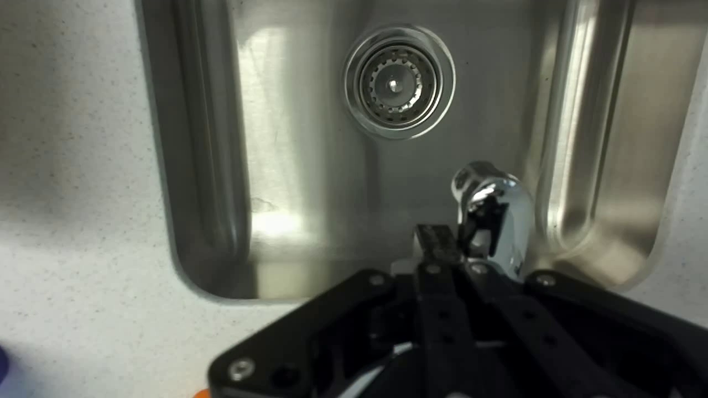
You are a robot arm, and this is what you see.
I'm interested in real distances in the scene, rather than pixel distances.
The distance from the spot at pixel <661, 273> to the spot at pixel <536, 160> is 0.164 meters.
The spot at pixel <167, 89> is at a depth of 0.310 meters.
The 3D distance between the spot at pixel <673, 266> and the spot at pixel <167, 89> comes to 0.422 meters.
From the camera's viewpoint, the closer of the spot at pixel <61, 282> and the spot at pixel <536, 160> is the spot at pixel <61, 282>.
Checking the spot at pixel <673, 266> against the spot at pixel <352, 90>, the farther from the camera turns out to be the spot at pixel <352, 90>.
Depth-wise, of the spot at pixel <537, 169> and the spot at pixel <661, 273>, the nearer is the spot at pixel <661, 273>.
